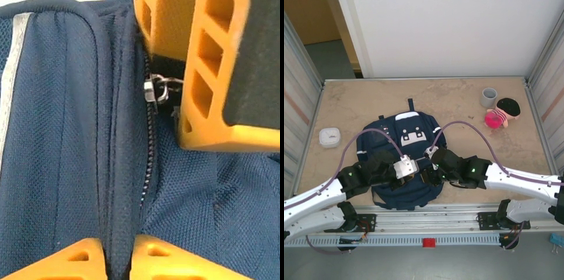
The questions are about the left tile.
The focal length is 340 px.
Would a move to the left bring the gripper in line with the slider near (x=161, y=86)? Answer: No
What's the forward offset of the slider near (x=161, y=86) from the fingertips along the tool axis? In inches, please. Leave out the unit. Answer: 1.2
